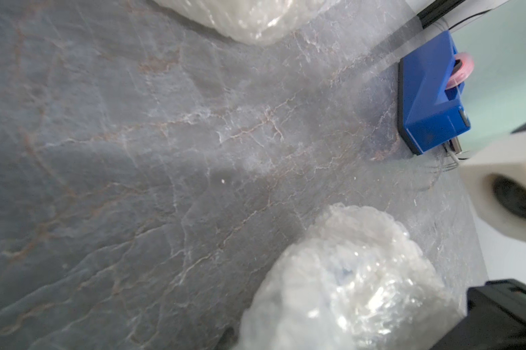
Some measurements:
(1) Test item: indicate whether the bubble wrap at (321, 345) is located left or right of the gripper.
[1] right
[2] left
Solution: 1
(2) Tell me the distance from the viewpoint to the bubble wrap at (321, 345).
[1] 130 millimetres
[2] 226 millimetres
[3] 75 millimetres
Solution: 3
